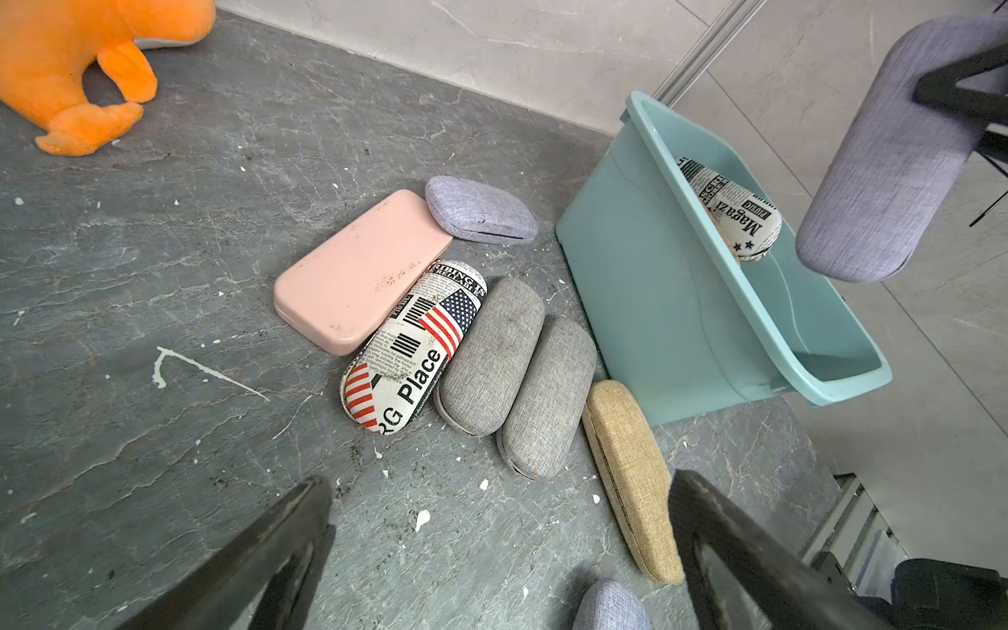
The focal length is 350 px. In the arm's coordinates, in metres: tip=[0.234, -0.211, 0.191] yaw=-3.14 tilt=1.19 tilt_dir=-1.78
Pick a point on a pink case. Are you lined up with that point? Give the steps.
Pink case: at (355, 279)
Spot straight below the gripper: (366, 555)
Gap right in the image ~ -0.054 m
Gap up in the image ~ 0.162 m
Image right, in the arm's axes = (cos(yaw), sin(yaw)) = (cos(-3.14), sin(-3.14)) = (-1.000, -0.002)
Image up, in the arm's axes = (-sin(yaw), cos(yaw)) = (0.002, -1.000)
Move = gap right * image right + gap up * image up = -0.054 * (-1.000, -0.002) + 0.162 * (0.002, -1.000) = (0.054, -0.162) m
Goal = tip + move = (0.234, -0.211) + (0.054, -0.162) = (0.288, -0.373) m
Length of the move = sqrt(0.054**2 + (-0.162)**2) = 0.171 m
Lined up (within 0.02 m)? 0.171 >= 0.02, so no
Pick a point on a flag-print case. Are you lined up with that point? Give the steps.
Flag-print case: at (416, 350)
Spot straight below the gripper: (366, 555)
Gap right in the image ~ 0.000 m
Gap up in the image ~ 0.116 m
Image right, in the arm's axes = (cos(yaw), sin(yaw)) = (cos(-3.14), sin(-3.14)) = (-1.000, -0.002)
Image up, in the arm's axes = (-sin(yaw), cos(yaw)) = (0.002, -1.000)
Move = gap right * image right + gap up * image up = 0.000 * (-1.000, -0.002) + 0.116 * (0.002, -1.000) = (0.000, -0.116) m
Goal = tip + move = (0.234, -0.211) + (0.000, -0.116) = (0.234, -0.327) m
Length of the move = sqrt(0.000**2 + (-0.116)**2) = 0.116 m
Lined up (within 0.02 m)? 0.116 >= 0.02, so no
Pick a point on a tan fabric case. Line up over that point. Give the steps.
Tan fabric case: at (628, 473)
Spot straight below the gripper: (366, 555)
Gap right in the image ~ 0.200 m
Gap up in the image ~ 0.060 m
Image right, in the arm's axes = (cos(yaw), sin(yaw)) = (cos(-3.14), sin(-3.14)) = (-1.000, -0.002)
Image up, in the arm's axes = (-sin(yaw), cos(yaw)) = (0.002, -1.000)
Move = gap right * image right + gap up * image up = 0.200 * (-1.000, -0.002) + 0.060 * (0.002, -1.000) = (-0.200, -0.060) m
Goal = tip + move = (0.234, -0.211) + (-0.200, -0.060) = (0.034, -0.271) m
Length of the move = sqrt((-0.200)**2 + (-0.060)**2) = 0.209 m
Lined up already (within 0.02 m)? 0.209 >= 0.02, so no
